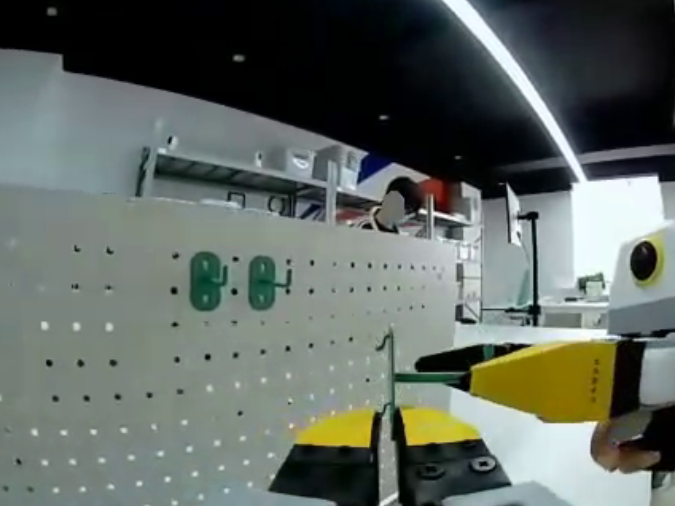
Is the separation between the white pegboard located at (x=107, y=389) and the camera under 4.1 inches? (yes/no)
no
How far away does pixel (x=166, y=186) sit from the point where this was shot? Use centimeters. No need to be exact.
roughly 239 centimeters
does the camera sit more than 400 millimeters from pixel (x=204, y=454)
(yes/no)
no
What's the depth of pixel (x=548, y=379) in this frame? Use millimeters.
roughly 93 millimeters
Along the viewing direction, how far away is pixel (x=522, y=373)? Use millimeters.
roughly 98 millimeters
